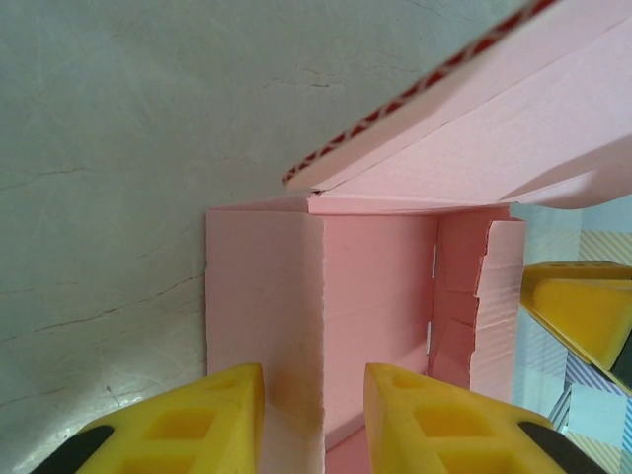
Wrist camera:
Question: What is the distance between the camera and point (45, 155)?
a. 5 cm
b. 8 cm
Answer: b.

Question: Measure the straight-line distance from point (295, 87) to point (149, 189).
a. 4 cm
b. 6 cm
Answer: b.

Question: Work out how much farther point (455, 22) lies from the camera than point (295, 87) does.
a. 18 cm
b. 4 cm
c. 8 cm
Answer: c.

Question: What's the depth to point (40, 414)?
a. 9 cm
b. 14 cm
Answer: a.

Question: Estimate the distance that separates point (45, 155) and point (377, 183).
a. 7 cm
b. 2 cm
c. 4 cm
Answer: a.

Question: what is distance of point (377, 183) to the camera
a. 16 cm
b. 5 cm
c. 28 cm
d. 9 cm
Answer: d.

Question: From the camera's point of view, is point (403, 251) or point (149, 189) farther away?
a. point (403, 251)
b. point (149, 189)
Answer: a.

